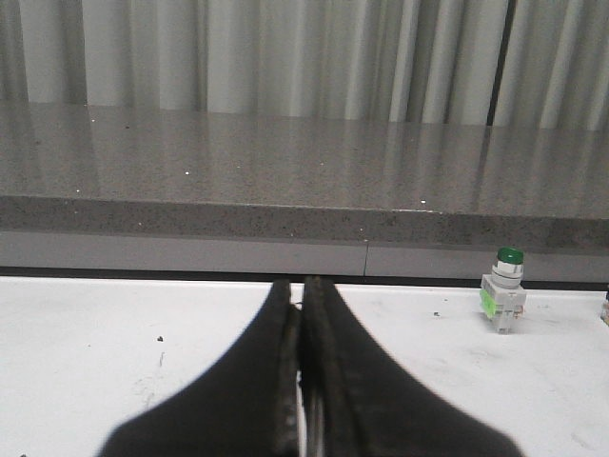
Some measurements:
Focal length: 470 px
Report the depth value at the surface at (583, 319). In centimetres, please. Its depth is about 50.0 cm.
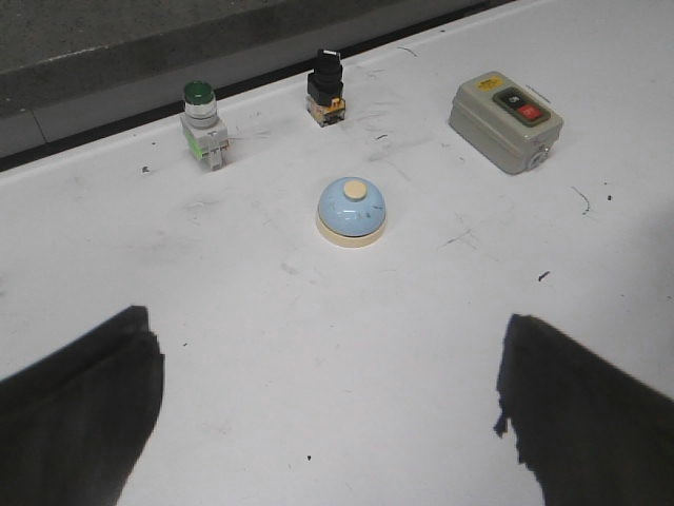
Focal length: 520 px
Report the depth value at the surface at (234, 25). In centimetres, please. Its depth is about 48.8 cm.
